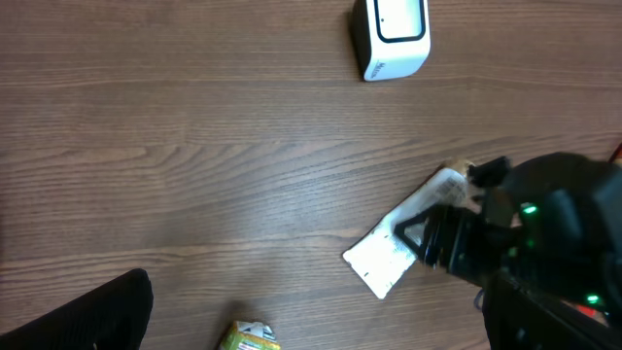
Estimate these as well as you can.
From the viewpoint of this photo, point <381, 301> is 41 centimetres away.
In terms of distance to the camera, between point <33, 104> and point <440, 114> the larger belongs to point <440, 114>.
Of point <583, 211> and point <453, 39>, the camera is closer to point <583, 211>.
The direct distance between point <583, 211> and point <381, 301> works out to 26 centimetres.
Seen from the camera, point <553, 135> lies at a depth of 51 centimetres.
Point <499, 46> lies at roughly 53 centimetres from the camera.
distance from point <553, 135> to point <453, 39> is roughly 23 centimetres
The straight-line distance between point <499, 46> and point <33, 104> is 68 centimetres.
